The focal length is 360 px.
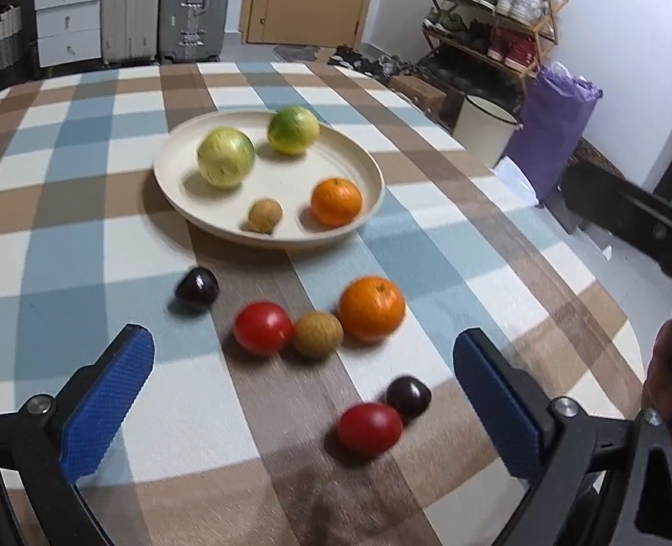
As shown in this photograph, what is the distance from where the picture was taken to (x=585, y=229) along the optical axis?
1346mm

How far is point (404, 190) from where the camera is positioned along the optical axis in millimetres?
359

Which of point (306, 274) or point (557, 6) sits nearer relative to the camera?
point (306, 274)

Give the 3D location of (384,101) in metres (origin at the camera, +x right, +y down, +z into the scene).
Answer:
(0.083, -0.275, 0.535)

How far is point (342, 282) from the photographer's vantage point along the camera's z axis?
25.8 centimetres

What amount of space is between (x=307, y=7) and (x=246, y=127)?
238.5 centimetres

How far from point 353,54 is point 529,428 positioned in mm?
2341

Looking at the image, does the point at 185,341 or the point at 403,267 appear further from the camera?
the point at 403,267

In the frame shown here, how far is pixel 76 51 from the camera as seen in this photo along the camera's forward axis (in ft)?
3.893

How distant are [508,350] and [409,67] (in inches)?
81.20

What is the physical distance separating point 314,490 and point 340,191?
20.4cm

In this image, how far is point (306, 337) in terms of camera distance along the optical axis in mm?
196

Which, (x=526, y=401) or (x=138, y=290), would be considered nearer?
(x=526, y=401)

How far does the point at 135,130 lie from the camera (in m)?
0.324

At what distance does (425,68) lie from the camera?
1.667 metres

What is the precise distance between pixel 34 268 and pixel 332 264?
0.221 metres

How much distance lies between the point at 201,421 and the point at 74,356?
84mm

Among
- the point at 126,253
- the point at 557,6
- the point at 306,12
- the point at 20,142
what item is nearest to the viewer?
the point at 126,253

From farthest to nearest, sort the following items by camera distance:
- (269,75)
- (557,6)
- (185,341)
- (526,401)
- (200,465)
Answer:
(557,6) → (269,75) → (185,341) → (200,465) → (526,401)

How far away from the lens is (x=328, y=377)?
0.206 meters

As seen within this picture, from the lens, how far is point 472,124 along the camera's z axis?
1.248 meters

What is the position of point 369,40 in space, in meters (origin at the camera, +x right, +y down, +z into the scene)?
(0.300, -1.808, 2.409)

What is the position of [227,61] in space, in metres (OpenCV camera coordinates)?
(-0.605, -1.197, 1.736)
